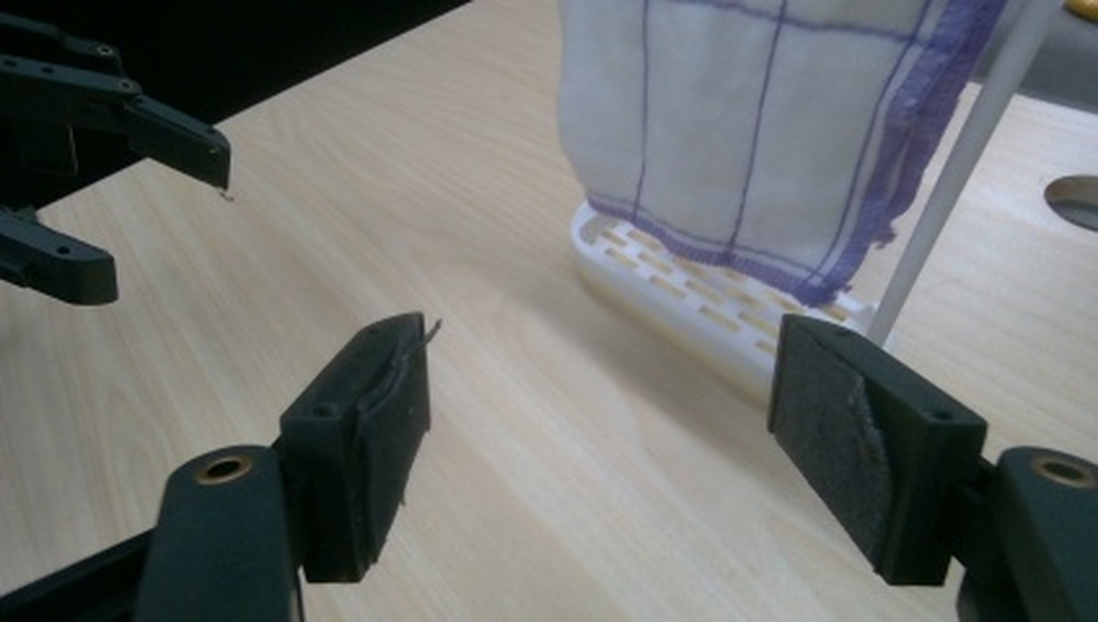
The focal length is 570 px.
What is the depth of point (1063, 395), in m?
0.234
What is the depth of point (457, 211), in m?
0.369
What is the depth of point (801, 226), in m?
0.188
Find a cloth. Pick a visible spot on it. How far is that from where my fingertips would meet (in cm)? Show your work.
Where the fingertips would meet: at (592, 343), depth ≈ 11.2 cm
Cloth: at (757, 110), depth ≈ 17.1 cm
Forward = object depth - fingertip depth = 17.1 - 11.2 = 5.9 cm
Right of the fingertips ≈ 5.5 cm
Down from the fingertips ≈ -6.8 cm
Total distance = √(forward² + right² + down²) = √(5.9² + 5.5² + (-6.8)²) = 10.5 cm
